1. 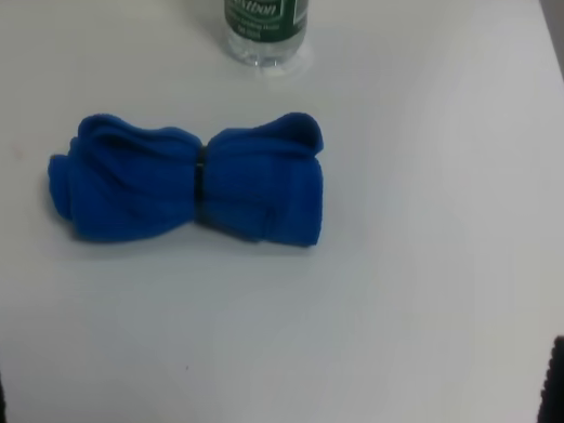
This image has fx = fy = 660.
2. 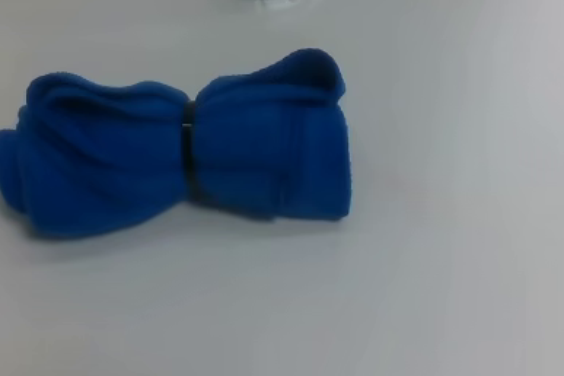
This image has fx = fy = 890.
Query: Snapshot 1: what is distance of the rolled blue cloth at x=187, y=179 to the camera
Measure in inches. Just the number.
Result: 15
